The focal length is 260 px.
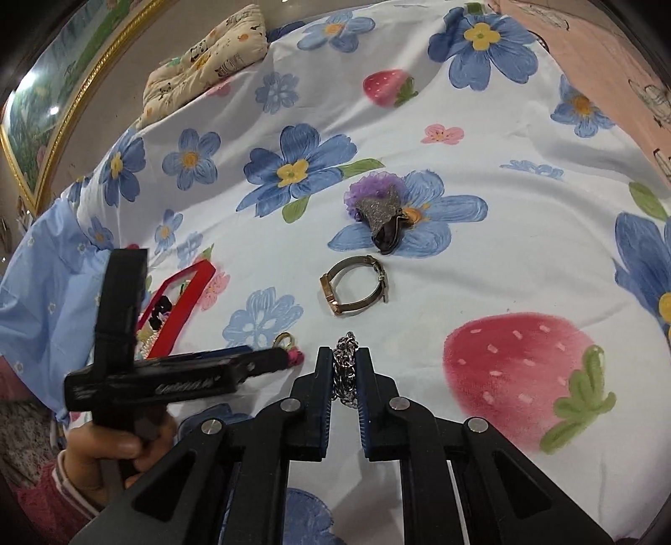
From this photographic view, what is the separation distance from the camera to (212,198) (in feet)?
1.913

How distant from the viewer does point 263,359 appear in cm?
18.3

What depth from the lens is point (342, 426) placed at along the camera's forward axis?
0.512ft

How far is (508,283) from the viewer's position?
17.1cm

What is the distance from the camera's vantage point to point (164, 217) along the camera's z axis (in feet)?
2.033

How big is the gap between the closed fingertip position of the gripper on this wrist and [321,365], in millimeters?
26

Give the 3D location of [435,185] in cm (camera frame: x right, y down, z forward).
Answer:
(12.0, -13.1, 29.7)

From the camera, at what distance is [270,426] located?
0.215 ft

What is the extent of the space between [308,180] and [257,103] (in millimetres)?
264

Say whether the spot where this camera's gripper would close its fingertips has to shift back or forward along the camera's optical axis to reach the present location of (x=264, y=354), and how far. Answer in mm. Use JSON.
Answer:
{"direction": "forward", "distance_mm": 56}

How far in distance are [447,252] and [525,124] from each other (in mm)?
341

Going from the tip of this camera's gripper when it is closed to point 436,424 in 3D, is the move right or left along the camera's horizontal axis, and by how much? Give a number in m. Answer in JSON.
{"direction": "right", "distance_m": 0.027}

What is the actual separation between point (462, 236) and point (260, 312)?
229 mm

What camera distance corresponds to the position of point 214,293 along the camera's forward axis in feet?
1.211

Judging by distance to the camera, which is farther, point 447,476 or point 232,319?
point 232,319

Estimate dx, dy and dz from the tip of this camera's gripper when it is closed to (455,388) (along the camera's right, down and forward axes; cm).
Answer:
(6.8, 2.5, 0.8)

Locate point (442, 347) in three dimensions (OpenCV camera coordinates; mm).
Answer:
(69, 40, 163)

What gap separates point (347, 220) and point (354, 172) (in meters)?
0.138

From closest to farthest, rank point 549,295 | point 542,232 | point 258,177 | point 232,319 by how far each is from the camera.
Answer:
point 549,295
point 542,232
point 232,319
point 258,177

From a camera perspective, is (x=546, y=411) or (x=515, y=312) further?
(x=515, y=312)

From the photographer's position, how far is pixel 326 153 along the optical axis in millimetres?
490

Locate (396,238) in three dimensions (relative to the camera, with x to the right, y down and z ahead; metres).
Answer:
(0.057, -0.050, 0.255)

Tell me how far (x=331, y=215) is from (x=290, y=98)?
1.178ft

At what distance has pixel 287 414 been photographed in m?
0.072

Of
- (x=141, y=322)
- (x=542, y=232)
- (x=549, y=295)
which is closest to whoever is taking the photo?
(x=549, y=295)

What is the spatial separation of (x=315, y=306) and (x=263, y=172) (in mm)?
441

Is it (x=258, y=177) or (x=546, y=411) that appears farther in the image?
(x=258, y=177)
